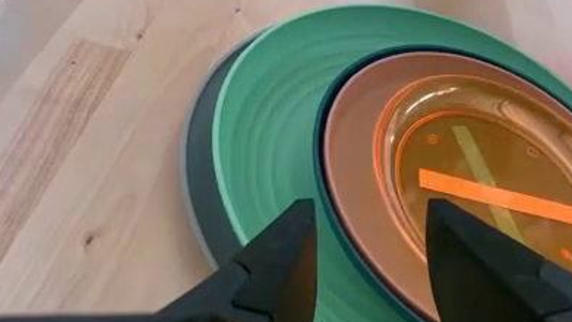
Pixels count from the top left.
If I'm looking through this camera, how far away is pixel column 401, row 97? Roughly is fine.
Around 267 millimeters.
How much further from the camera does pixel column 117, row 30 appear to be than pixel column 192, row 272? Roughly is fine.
Around 93 millimeters.
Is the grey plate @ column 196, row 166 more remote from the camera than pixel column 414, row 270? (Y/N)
Y.
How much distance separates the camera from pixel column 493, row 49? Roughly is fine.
Around 315 millimeters.
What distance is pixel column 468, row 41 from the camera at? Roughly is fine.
Around 316 millimeters.
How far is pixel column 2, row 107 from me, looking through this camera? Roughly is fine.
Around 266 millimeters.
